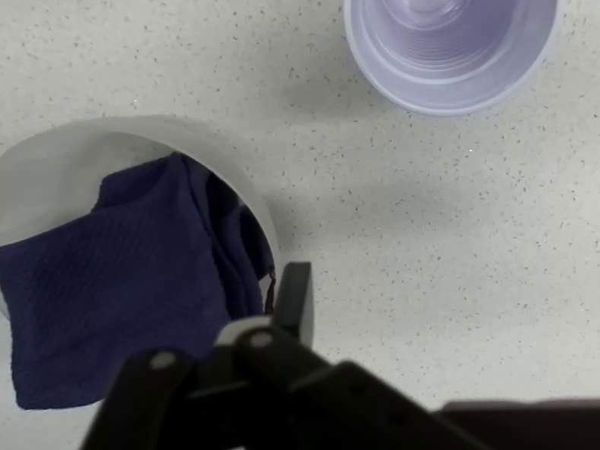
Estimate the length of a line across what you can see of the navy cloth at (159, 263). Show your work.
True span ≈ 17.7 cm
Edge pixels: (11, 327), (255, 223)
Apparent span = √((255 − 11)² + (327 − 223)²) = 265 px
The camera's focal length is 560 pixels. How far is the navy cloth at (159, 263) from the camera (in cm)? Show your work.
Depth = focal length × true span ÷ apparent span = 560 × 17.7 ÷ 265 = 37.4 cm
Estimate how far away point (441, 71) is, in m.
0.299
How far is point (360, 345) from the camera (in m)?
0.498
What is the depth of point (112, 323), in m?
0.372
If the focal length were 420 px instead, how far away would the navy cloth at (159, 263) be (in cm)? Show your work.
Depth = focal length × true span ÷ apparent span = 420 × 17.7 ÷ 265 = 28.1 cm
